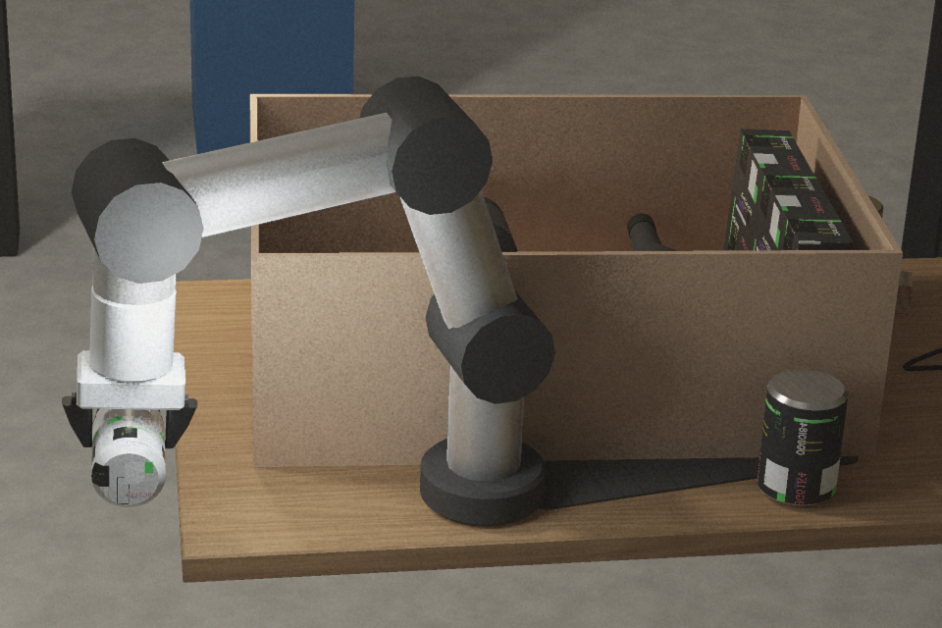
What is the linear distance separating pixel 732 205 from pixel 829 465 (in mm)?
397

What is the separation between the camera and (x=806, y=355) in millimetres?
2090

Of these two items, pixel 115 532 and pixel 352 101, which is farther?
pixel 115 532

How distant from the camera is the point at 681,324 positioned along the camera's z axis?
206.2cm

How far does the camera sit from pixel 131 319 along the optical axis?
1.812 metres

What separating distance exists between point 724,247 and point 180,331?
0.586 m

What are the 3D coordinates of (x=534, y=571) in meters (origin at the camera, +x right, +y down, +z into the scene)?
(0.092, 0.374, 3.214)

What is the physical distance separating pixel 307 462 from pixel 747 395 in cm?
42.2

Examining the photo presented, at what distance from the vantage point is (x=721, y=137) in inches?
94.91

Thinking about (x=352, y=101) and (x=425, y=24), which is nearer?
(x=352, y=101)

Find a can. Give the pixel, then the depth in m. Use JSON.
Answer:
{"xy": [802, 438], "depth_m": 2.020}

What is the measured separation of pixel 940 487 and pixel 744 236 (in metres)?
0.346

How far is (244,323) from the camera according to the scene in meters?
2.354

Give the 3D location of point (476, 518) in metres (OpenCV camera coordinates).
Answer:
(0.005, 0.185, 2.001)

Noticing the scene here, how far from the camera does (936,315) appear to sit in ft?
7.975

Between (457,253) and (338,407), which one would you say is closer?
(457,253)

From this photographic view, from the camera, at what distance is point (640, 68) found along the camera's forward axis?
5.094m

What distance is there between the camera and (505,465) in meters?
2.010
